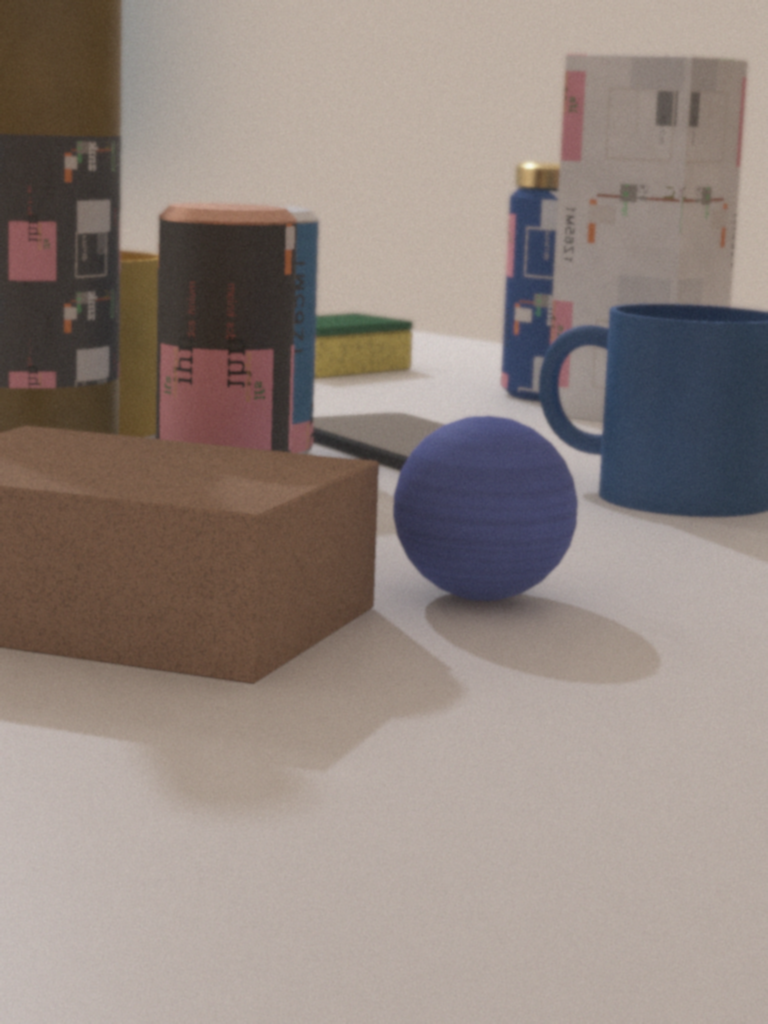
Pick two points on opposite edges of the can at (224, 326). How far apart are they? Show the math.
True size ≈ 5.2 cm
Opposite edges: (157, 325), (293, 328)
Size in pixels = √((293 - 157)² + (328 - 325)²) = 136 px
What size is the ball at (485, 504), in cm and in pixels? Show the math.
True size ≈ 6.5 cm
Opposite edges: (485, 416), (485, 600)
Size in pixels = 600 - 416 = 184 px
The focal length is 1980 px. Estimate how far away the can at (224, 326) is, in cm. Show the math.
Distance from the camera = focal length × true size / size in pixels = 1980 × 5.2 / 136 = 75.7 cm
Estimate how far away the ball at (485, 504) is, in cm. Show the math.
Distance from the camera = focal length × true size / size in pixels = 1980 × 6.5 / 184 = 69.9 cm
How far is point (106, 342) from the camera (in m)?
0.937
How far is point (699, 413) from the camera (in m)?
0.870
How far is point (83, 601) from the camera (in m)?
0.621
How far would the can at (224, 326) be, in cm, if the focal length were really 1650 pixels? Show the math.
Distance from the camera = focal length × true size / size in pixels = 1650 × 5.2 / 136 = 63.1 cm
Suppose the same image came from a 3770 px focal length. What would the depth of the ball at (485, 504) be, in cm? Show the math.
Distance from the camera = focal length × true size / size in pixels = 3770 × 6.5 / 184 = 133.2 cm
